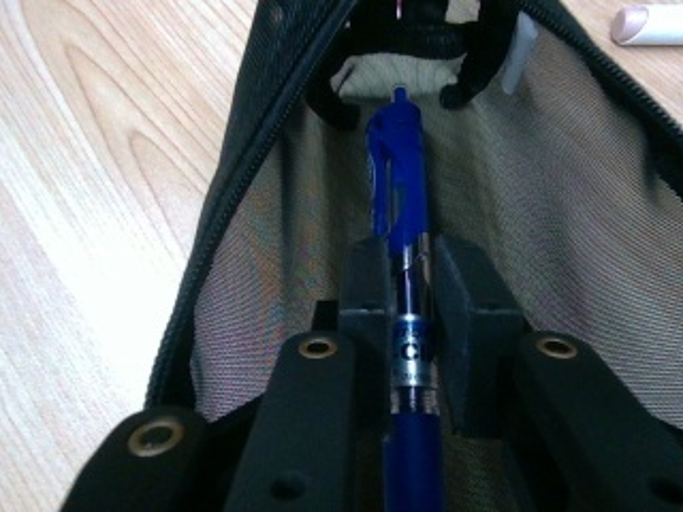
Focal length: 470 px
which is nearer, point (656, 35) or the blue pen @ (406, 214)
the blue pen @ (406, 214)
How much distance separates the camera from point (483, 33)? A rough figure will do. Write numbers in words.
thirteen centimetres
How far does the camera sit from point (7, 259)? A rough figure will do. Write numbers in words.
sixteen centimetres
